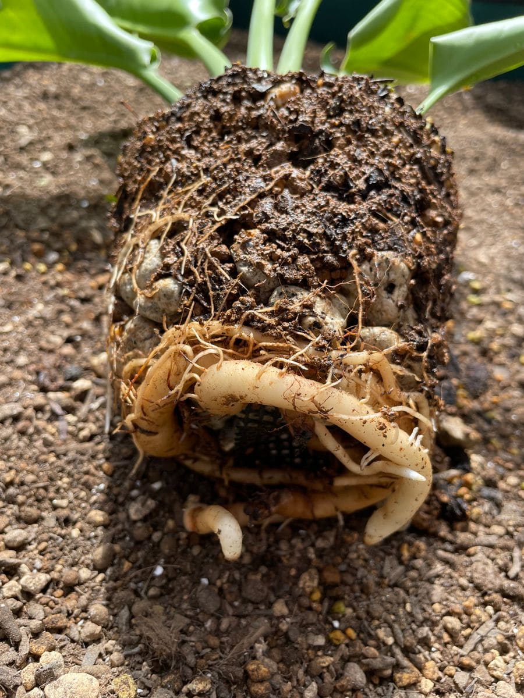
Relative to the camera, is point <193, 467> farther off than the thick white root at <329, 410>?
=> Yes.
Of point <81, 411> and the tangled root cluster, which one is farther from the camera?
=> point <81, 411>
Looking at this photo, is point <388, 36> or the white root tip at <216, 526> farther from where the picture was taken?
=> point <388, 36>
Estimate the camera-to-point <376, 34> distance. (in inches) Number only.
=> 13.9
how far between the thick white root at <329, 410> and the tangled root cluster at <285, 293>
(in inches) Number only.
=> 1.3
